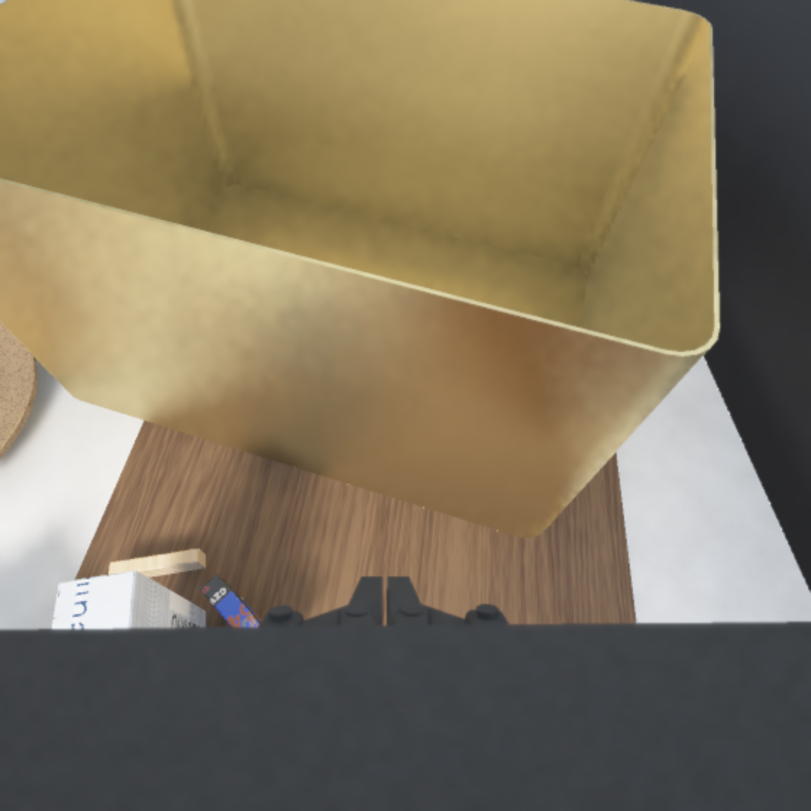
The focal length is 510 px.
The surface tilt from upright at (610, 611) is 90 deg.
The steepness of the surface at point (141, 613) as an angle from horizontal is 90 deg.
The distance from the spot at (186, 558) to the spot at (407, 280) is 29.2 cm.
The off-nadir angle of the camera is 31 deg.
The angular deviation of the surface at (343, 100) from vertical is 0 deg.
